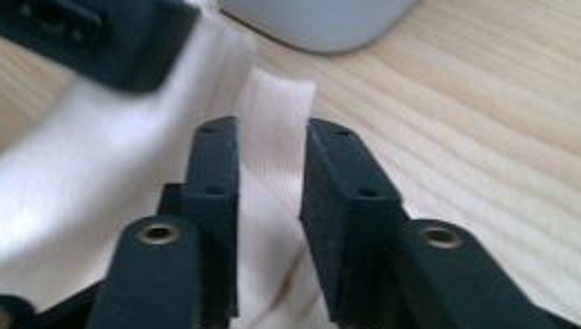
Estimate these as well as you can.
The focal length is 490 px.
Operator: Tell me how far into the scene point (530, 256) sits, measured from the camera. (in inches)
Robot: Estimated at 5.8 in.
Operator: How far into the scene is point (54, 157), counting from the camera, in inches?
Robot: 3.9 in from the camera.
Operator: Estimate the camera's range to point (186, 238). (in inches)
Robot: Estimated at 2.7 in.
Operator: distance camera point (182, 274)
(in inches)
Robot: I'd say 2.4 in.
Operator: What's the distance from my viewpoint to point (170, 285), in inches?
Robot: Around 2.3 in.
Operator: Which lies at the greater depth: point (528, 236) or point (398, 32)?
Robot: Point (398, 32) is more distant.
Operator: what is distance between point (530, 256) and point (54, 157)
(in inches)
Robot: About 5.1 in.
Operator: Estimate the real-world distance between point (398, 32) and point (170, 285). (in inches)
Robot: That's roughly 6.3 in.
